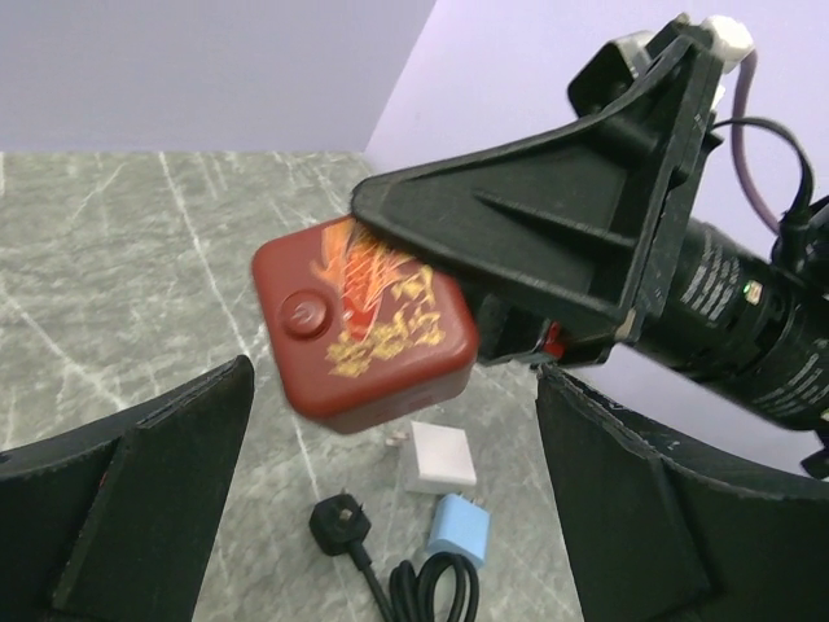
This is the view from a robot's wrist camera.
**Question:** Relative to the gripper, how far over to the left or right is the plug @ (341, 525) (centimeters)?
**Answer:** Best guess: 4.3cm to the left.

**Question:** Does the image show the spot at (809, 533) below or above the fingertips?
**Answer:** In the image, the spot at (809, 533) is below the fingertips.

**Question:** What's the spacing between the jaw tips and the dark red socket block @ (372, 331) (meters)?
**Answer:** Roughly 0.017m.

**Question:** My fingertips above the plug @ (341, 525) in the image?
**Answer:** Yes.

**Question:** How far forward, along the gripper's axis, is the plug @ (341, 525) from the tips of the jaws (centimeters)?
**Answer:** Roughly 2.6cm ahead of the tips.

